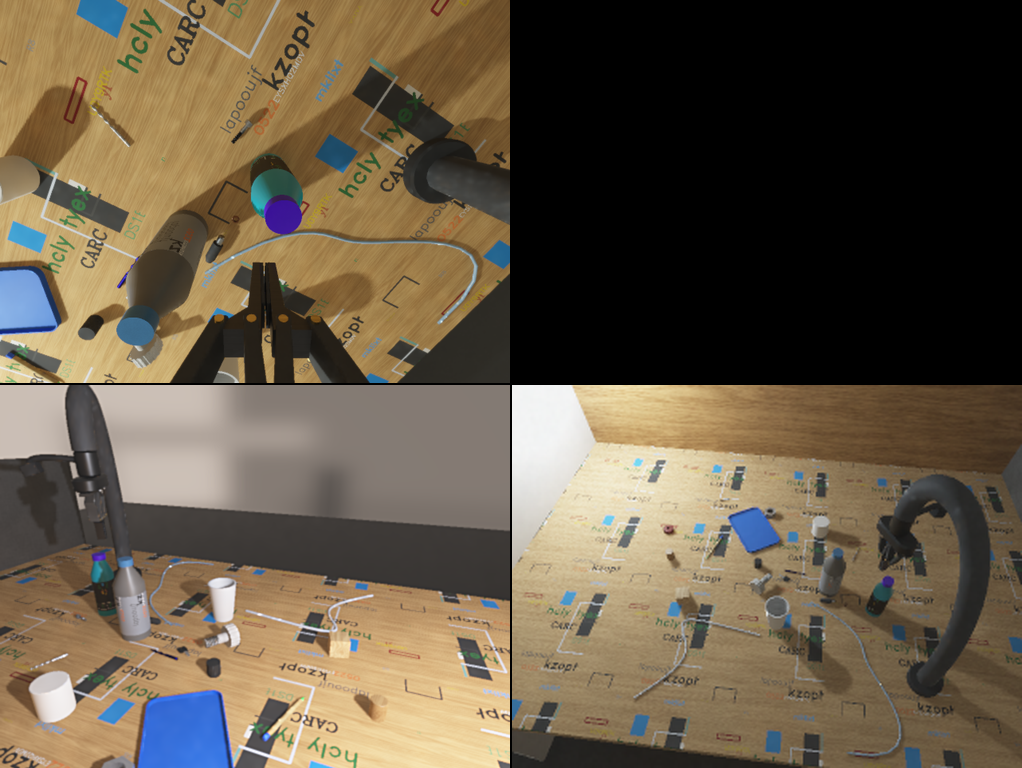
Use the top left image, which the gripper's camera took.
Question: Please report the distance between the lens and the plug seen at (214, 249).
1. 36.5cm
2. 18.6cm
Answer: 1

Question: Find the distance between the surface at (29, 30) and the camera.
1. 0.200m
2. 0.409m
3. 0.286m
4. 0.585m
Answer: 3

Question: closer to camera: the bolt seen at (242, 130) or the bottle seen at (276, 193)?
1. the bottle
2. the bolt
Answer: 1

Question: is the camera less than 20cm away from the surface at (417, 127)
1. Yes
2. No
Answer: 2

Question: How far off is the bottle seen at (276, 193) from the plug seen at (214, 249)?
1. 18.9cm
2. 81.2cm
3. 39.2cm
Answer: 1

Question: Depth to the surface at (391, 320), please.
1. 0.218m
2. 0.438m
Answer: 2

